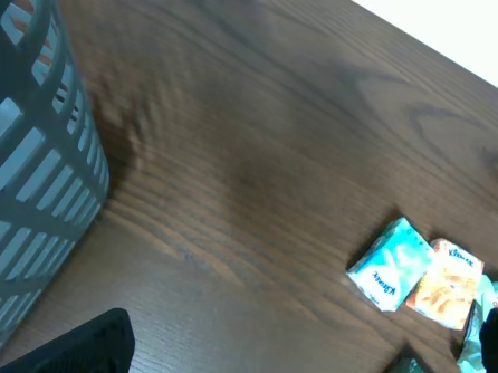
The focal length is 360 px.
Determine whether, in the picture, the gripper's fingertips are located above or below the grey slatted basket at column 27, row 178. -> Below
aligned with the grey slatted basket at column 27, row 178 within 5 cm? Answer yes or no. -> No
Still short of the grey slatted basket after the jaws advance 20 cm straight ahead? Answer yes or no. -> No
